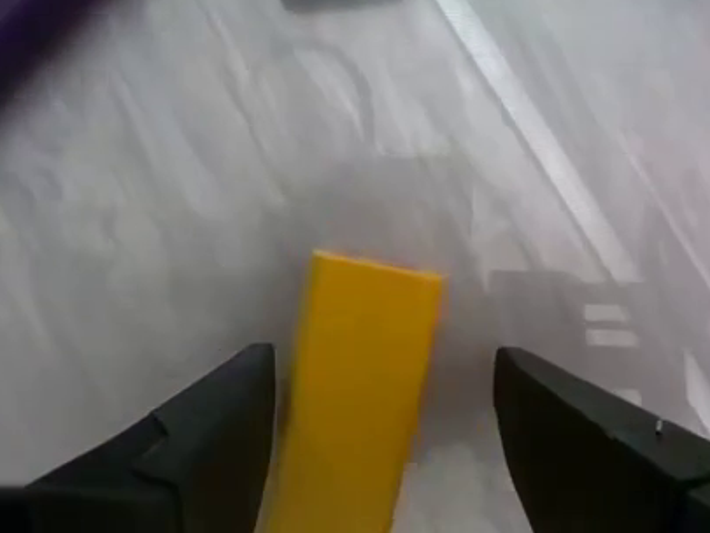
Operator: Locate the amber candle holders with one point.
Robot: No amber candle holders visible
